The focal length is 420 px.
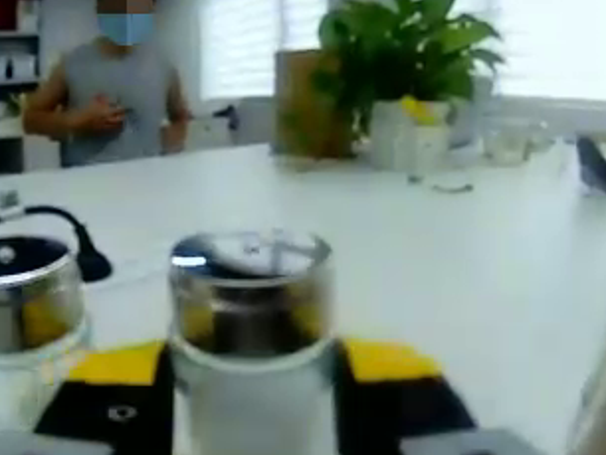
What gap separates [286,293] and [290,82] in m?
0.867

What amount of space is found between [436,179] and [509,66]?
5.836ft

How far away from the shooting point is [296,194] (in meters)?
0.582

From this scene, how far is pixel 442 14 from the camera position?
27.81 inches

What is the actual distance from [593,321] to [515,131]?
0.727 m

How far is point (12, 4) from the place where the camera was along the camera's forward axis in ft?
11.167

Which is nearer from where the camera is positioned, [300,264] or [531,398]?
[300,264]

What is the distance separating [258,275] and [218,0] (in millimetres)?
4251

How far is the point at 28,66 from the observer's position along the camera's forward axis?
366.2 centimetres

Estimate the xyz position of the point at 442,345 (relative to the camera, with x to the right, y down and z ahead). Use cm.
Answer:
(8.0, 6.9, 22.0)

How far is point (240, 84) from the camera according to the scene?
143.05 inches

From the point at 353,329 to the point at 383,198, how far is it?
13.31 inches

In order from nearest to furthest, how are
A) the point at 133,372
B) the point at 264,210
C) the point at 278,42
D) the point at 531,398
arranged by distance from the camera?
the point at 133,372, the point at 531,398, the point at 264,210, the point at 278,42

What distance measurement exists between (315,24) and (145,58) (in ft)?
6.516

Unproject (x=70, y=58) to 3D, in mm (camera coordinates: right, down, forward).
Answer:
(-812, -573, 1186)

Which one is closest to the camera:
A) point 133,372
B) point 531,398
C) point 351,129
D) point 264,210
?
point 133,372

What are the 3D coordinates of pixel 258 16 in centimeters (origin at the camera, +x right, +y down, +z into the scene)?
(-36.9, -185.6, 329.6)

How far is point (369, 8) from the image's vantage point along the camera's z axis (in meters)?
0.719

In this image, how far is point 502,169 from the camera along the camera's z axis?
2.514ft

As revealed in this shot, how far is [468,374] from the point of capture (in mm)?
191

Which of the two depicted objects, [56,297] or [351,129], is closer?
[56,297]

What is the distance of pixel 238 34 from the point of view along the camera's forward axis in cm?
351.2

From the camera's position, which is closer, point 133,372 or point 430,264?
point 133,372
